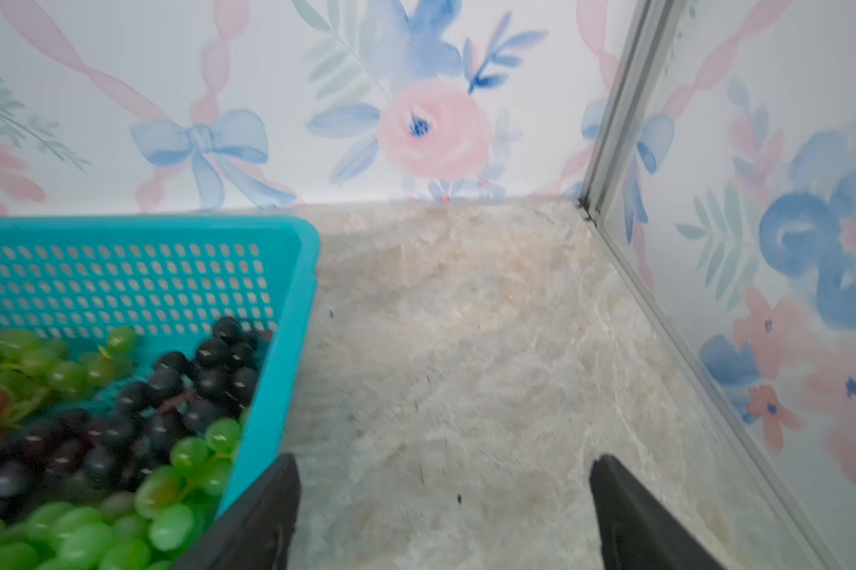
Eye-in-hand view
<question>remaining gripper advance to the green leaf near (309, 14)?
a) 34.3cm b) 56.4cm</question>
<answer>a) 34.3cm</answer>
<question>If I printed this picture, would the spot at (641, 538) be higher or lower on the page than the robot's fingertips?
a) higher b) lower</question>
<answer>b) lower</answer>
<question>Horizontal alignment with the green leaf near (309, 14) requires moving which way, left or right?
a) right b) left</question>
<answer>b) left</answer>
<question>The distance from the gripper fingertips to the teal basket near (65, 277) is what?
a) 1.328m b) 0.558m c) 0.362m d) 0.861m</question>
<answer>c) 0.362m</answer>
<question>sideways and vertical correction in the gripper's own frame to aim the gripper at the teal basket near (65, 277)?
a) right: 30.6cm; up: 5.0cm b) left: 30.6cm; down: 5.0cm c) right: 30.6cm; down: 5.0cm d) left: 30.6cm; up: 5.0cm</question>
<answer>b) left: 30.6cm; down: 5.0cm</answer>
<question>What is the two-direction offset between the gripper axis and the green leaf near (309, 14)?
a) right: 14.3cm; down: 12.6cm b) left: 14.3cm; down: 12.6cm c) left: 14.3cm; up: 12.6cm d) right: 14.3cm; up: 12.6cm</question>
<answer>c) left: 14.3cm; up: 12.6cm</answer>
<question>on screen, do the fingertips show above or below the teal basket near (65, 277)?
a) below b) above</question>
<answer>a) below</answer>
